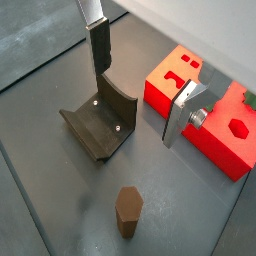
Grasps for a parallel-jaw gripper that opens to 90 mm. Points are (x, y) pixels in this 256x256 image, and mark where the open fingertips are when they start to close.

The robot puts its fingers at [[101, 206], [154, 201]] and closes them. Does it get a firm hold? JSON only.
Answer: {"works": true}

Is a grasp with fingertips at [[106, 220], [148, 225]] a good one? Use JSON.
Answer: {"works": true}

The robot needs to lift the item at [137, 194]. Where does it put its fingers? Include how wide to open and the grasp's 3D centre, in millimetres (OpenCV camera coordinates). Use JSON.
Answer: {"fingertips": [[108, 208], [149, 215]], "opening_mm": 54, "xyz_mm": [5, 82, 202]}

